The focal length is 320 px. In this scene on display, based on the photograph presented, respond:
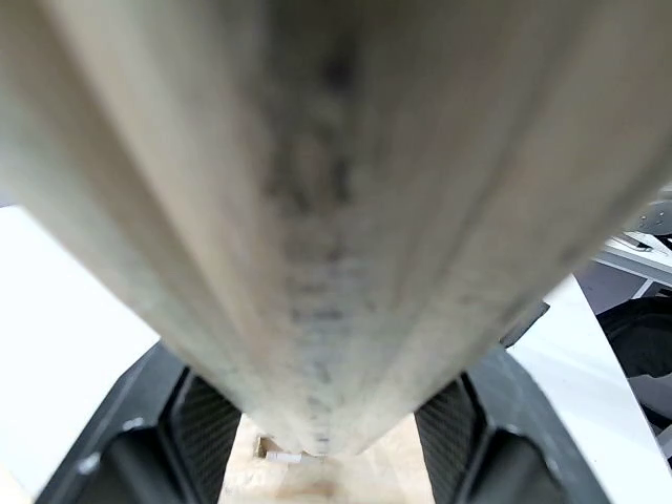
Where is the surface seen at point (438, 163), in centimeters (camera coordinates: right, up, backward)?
(1.0, 1.1, -3.2)

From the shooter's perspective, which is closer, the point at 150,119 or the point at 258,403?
the point at 150,119

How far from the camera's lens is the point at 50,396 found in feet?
0.651

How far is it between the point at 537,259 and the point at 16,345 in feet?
1.038

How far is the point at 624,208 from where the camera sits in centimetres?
3.6

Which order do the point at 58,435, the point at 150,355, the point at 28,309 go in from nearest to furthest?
the point at 150,355, the point at 58,435, the point at 28,309

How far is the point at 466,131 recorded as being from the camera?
30mm

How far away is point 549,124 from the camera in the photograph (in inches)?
1.19

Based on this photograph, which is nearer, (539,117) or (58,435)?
(539,117)

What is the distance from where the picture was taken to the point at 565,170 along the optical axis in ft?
0.108

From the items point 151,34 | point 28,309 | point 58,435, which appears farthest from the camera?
point 28,309

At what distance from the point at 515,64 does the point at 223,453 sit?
0.085 meters

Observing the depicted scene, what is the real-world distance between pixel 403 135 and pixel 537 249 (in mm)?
23

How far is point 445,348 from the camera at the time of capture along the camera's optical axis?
5.5 centimetres

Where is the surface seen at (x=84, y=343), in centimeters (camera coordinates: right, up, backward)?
(-18.9, -5.6, -23.7)

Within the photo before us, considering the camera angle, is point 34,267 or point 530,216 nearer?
point 530,216

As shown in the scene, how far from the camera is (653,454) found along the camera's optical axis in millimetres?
259

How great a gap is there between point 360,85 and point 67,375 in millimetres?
275

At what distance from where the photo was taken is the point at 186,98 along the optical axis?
28 mm

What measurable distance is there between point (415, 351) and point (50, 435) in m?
0.231

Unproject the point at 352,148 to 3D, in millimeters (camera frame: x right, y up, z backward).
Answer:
(1, 12, -30)

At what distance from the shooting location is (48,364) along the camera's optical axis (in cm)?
21.6

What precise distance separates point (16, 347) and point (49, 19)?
29.2 centimetres
